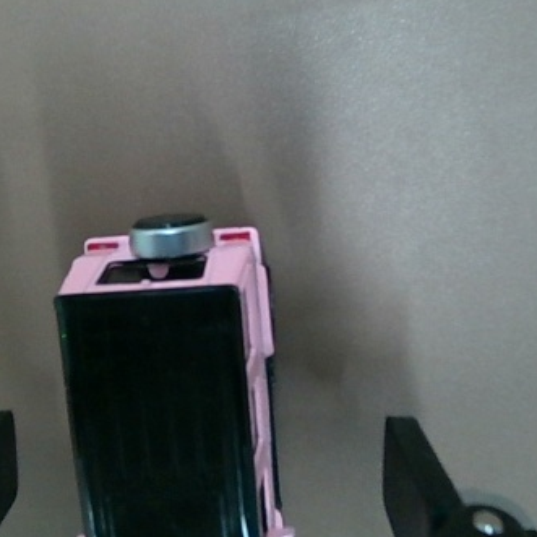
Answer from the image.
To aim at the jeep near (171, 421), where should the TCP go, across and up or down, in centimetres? left: 0.6 centimetres / up: 1.5 centimetres
